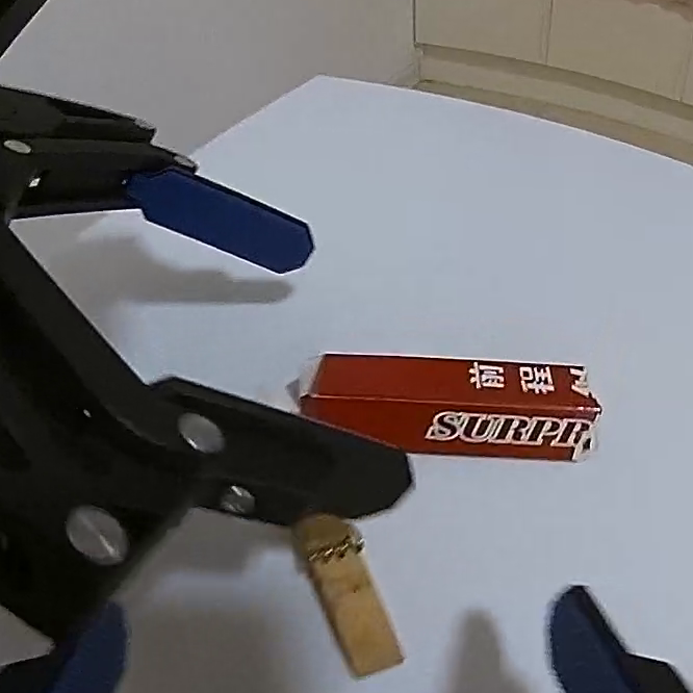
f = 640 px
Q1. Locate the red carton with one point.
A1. (459, 410)

